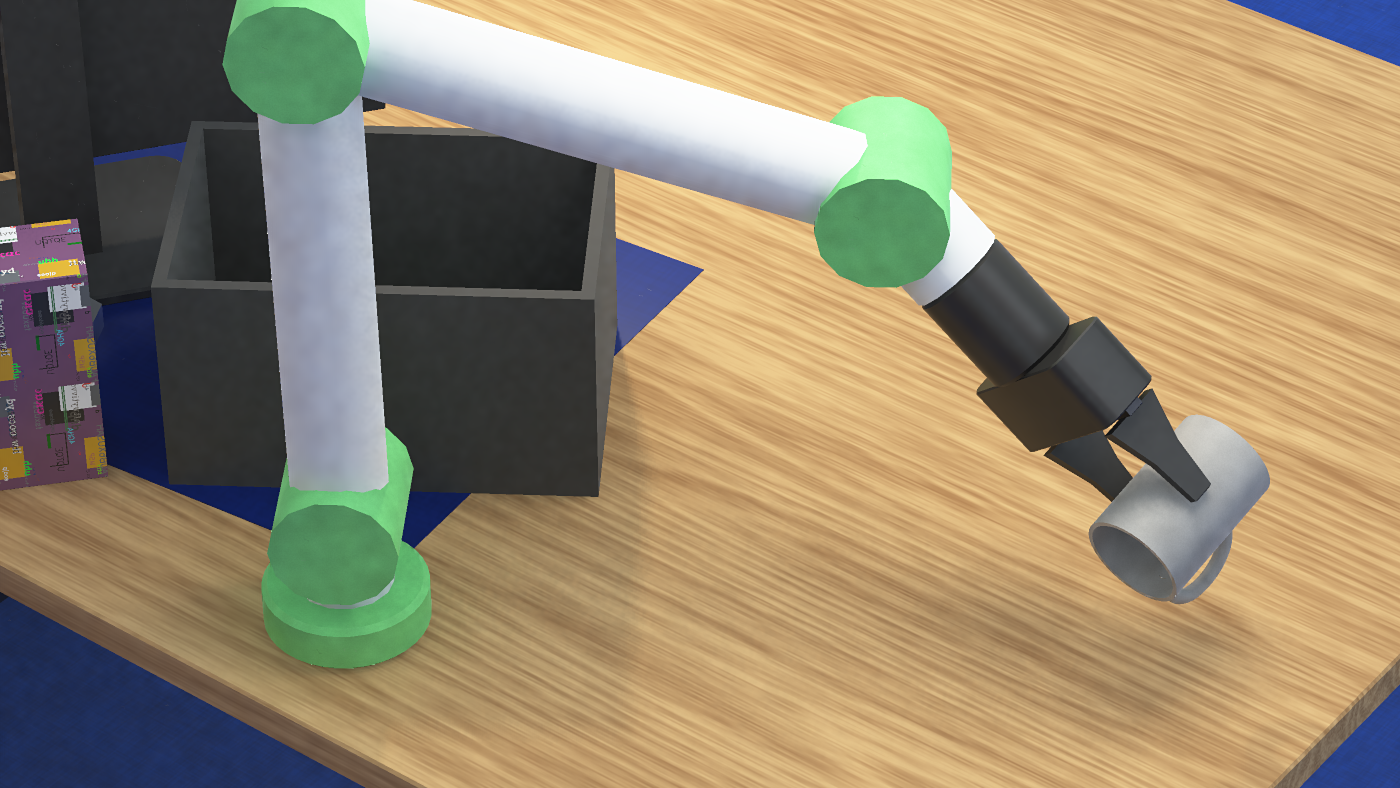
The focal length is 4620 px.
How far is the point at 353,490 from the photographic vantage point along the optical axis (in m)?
3.004

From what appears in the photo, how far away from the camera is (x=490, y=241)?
3.318m

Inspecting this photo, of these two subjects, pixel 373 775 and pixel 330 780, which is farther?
pixel 330 780

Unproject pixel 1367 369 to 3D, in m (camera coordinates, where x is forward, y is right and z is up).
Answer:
(3.325, 0.480, 0.018)

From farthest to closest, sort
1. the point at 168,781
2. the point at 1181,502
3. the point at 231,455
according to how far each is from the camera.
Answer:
the point at 168,781 > the point at 231,455 > the point at 1181,502

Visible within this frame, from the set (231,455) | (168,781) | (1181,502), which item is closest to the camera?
(1181,502)

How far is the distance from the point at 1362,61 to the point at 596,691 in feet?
3.133

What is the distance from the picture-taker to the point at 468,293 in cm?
311.3

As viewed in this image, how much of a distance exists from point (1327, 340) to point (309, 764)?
1240 mm

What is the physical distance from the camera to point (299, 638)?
10.026ft

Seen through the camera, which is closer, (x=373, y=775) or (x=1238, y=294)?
(x=373, y=775)

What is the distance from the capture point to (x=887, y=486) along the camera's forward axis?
3220mm

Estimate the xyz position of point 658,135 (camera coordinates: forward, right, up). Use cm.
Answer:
(287.4, -2.6, 16.1)

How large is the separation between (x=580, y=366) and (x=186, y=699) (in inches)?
49.01

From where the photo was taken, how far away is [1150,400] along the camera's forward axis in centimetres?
295.8

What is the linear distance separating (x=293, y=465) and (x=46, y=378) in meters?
0.251

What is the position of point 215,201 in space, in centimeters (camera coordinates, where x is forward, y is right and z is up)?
(330.9, -34.7, 13.8)

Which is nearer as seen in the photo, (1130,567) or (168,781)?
(1130,567)

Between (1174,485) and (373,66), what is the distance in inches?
23.06

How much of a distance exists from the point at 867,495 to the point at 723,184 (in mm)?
383

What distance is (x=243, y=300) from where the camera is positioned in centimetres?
312.3

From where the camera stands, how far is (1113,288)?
340.5 centimetres

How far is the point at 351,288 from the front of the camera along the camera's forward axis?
114.58 inches
